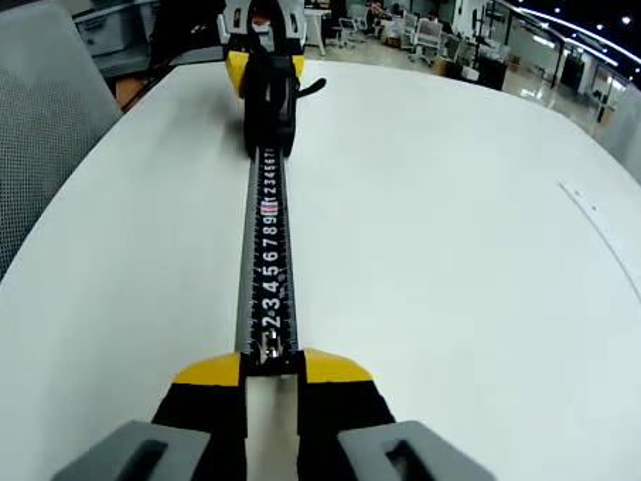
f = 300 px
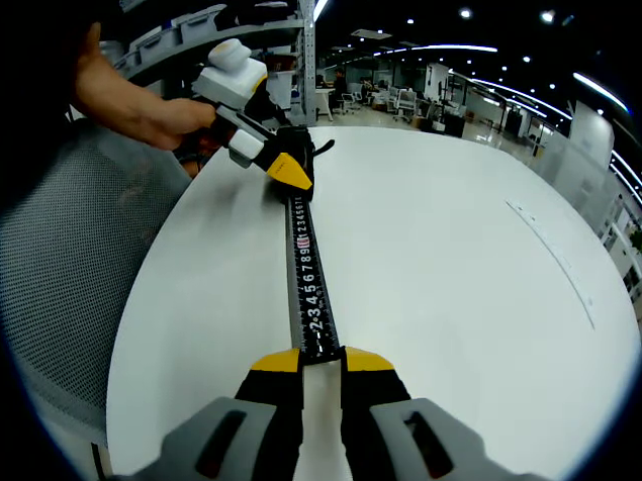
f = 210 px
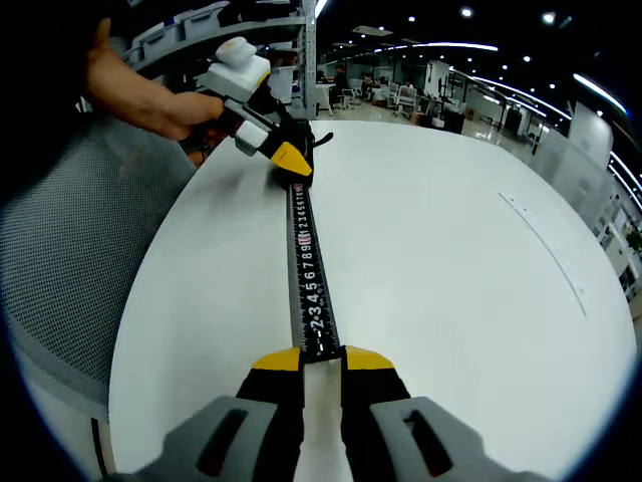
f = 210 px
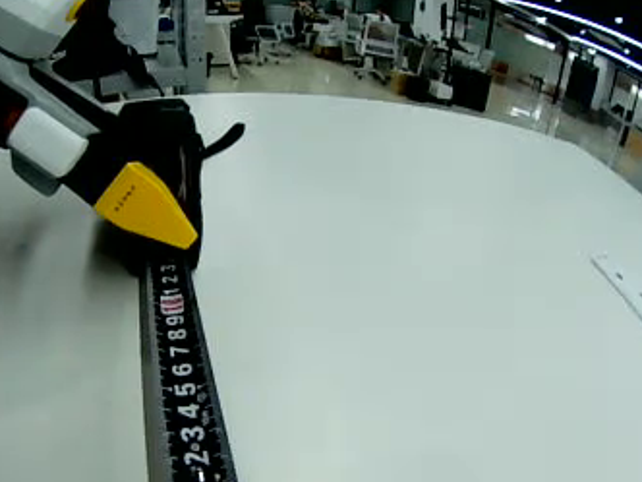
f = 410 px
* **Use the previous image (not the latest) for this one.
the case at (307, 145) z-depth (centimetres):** 24.5
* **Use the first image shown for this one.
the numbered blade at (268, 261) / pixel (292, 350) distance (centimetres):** 5.3
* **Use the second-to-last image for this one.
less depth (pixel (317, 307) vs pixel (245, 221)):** pixel (317, 307)
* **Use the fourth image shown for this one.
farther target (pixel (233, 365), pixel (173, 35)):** pixel (173, 35)
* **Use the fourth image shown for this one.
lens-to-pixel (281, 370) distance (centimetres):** 17.5
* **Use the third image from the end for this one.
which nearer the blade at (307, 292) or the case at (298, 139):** blade
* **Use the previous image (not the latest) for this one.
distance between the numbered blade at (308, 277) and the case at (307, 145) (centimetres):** 17.4
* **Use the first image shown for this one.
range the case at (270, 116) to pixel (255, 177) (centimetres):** 6.0
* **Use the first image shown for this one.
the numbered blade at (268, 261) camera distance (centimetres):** 15.9
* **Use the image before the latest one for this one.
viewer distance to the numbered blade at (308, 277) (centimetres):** 16.0
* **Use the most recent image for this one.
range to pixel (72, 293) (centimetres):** 19.0
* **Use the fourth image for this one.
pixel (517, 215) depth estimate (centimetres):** 38.0
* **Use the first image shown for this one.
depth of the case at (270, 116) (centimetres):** 22.9
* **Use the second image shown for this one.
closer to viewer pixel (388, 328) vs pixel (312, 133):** pixel (388, 328)
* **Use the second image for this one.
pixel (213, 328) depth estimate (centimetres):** 14.2
